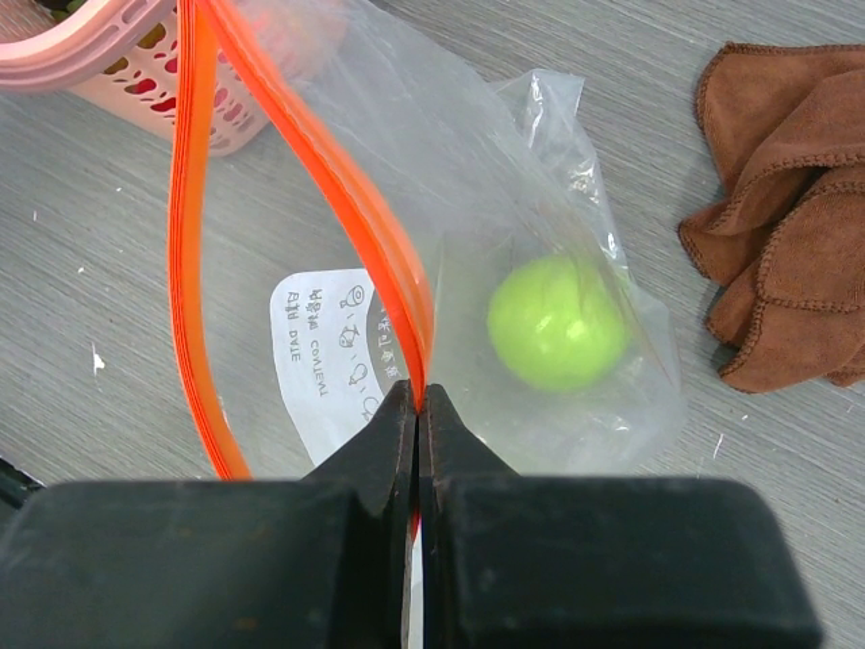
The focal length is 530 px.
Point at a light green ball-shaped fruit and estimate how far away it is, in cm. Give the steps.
Location: (558, 325)
Edges: (521, 268), (588, 385)
Apparent size = √((588 − 521)² + (385 − 268)²) = 135 px
Real size ≈ 8.7 cm
Distance from the camera = focal length × real size ÷ apparent size = 530 × 8.7 ÷ 135 = 34.2 cm
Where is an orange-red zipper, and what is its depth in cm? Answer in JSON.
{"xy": [345, 189], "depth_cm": 12.4}
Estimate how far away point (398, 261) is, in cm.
12.4
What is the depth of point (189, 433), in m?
0.374
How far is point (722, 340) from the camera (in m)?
0.330
